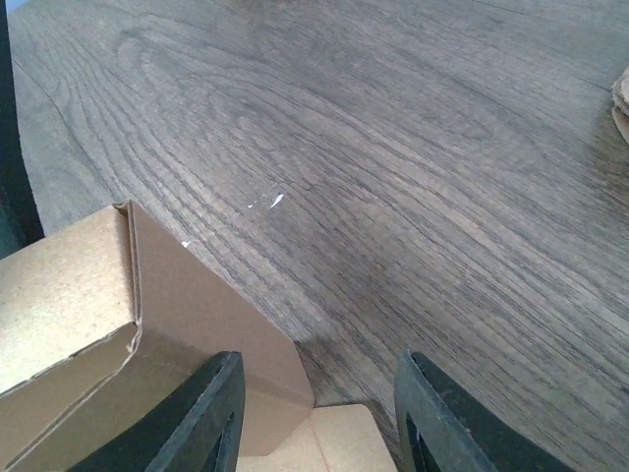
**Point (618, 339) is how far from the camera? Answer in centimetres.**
16 cm

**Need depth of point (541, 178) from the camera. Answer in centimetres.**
20 cm

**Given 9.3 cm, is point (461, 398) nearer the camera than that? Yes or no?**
Yes

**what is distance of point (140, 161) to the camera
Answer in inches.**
11 in

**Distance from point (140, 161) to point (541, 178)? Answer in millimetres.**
267 mm

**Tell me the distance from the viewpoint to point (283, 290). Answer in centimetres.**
21 cm

